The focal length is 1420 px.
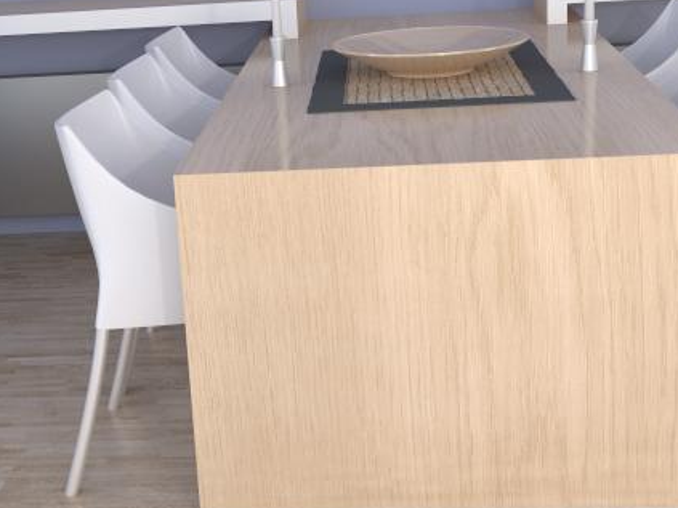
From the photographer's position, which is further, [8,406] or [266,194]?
[8,406]

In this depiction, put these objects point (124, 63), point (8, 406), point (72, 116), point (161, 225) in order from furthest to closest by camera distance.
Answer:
point (124, 63)
point (8, 406)
point (72, 116)
point (161, 225)

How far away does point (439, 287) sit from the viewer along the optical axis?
2.70 m

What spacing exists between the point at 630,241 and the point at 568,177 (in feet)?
0.55

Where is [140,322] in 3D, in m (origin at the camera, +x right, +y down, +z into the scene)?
(-0.41, 0.14, 2.91)

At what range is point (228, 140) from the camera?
2.95 m

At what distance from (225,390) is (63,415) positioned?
2.63 feet

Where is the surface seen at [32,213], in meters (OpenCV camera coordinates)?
(-1.10, -0.14, 5.04)

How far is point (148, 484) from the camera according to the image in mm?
3034

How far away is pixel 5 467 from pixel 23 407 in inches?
14.1

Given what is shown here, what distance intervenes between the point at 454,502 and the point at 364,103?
96 centimetres

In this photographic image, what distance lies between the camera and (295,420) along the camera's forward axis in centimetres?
279

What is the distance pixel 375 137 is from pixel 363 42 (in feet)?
3.04

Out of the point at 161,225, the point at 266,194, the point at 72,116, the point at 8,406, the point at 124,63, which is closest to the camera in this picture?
the point at 266,194

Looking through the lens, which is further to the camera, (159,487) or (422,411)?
(159,487)

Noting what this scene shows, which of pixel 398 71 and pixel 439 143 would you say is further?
pixel 398 71

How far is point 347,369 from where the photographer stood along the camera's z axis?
2753mm

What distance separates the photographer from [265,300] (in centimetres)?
272

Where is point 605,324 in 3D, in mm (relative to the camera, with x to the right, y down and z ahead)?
(496, 132, 2710)

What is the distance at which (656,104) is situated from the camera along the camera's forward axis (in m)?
3.07

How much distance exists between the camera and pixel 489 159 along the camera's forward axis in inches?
104

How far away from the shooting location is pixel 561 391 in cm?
275

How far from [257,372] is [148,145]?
74 cm
